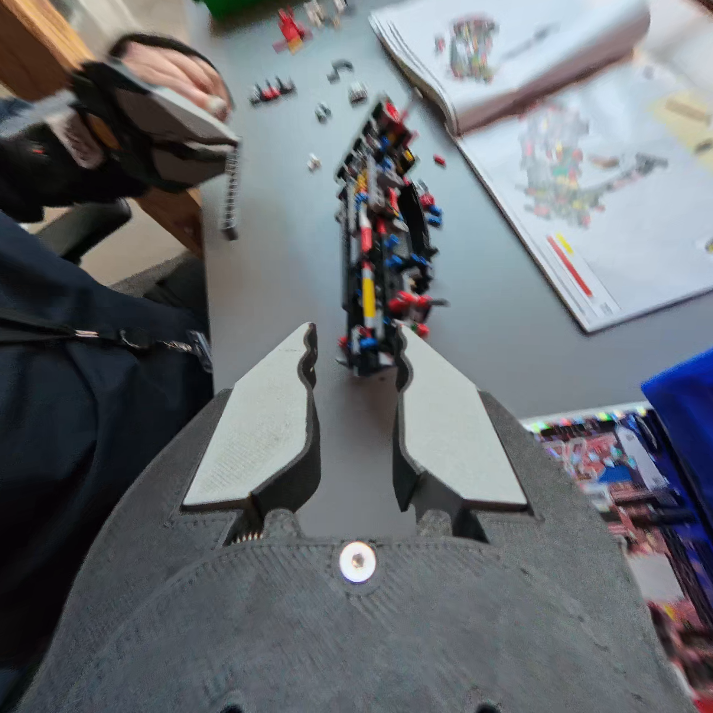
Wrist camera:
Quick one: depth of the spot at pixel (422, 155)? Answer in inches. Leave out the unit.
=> 13.0
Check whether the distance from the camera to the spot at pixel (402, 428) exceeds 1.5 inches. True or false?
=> True
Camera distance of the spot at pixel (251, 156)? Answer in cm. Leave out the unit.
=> 40.2
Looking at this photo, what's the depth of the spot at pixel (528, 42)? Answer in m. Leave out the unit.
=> 0.313
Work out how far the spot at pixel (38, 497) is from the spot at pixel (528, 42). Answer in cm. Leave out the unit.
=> 61.3
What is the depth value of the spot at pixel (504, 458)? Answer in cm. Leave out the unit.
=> 7.2
